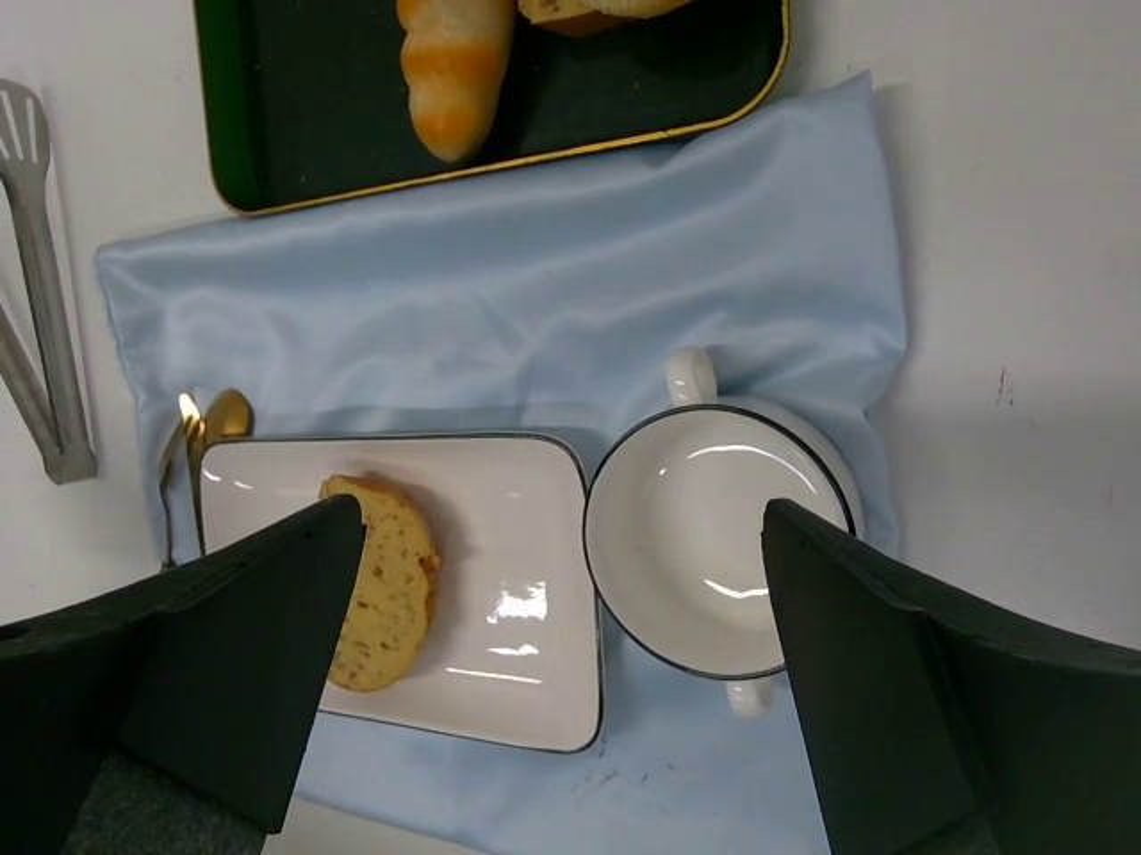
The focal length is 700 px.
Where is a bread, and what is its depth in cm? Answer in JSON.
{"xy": [385, 624], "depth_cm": 35.6}
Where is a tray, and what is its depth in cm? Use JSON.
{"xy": [303, 81], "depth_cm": 38.0}
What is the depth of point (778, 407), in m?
0.284
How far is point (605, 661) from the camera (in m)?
0.335
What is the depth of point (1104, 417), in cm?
25.3
